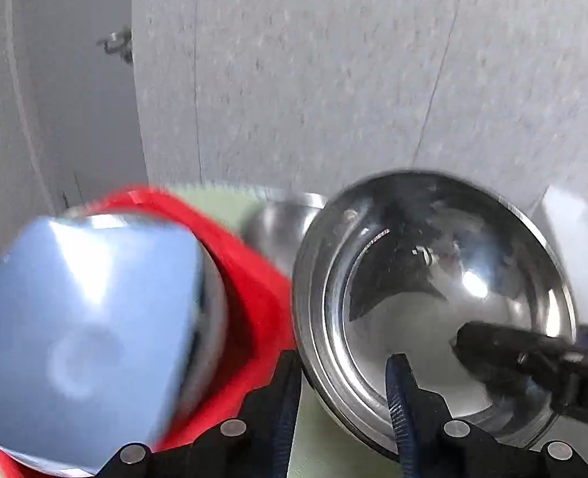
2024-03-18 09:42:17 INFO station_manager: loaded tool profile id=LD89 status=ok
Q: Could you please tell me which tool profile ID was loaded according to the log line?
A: The loaded tool profile ID was LD89.
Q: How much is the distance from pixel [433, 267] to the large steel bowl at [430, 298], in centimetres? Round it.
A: 2 cm
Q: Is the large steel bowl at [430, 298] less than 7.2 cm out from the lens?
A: no
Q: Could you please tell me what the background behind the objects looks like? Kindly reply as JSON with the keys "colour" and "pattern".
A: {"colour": "grey", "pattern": "speckled"}
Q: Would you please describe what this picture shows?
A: A black gripper is at a shiny metal bowl, with a pale blue square dish and a red object to the left and a grey speckled panel behind.
